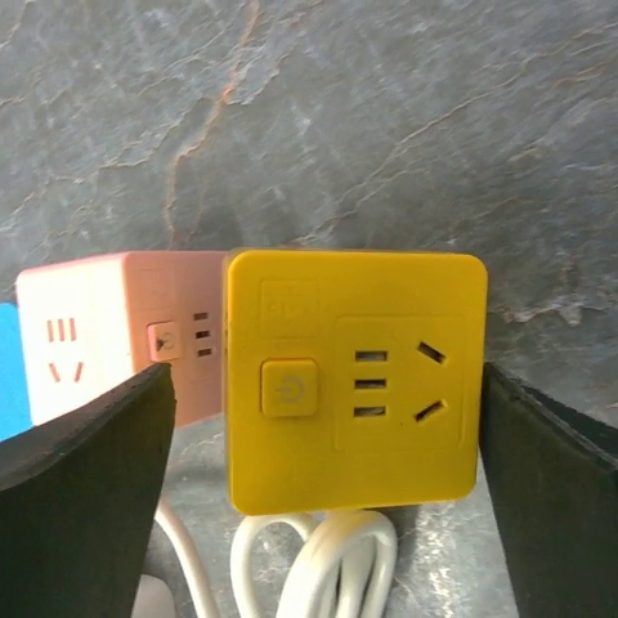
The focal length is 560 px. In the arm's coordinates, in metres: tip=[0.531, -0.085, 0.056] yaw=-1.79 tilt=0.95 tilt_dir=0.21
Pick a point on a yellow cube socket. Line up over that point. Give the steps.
Yellow cube socket: at (353, 380)
Spot straight below the gripper: (323, 373)
Error right in the image: about 0.019 m
Error up in the image: about 0.003 m
Image right, in the arm's axes = (cos(yaw), sin(yaw)) = (cos(-1.79), sin(-1.79)) = (-0.217, -0.976)
Image up, in the arm's axes = (-sin(yaw), cos(yaw)) = (0.976, -0.217)
Move = error right * image right + error up * image up = 0.019 * (-0.217, -0.976) + 0.003 * (0.976, -0.217) = (-0.001, -0.019) m
New position = tip + move = (0.531, -0.085) + (-0.001, -0.019) = (0.530, -0.104) m
Distance to move = sqrt((-0.001)^2 + (-0.019)^2) = 0.019 m
Lined up already (within 0.02 m)? 0.019 < 0.02, so yes
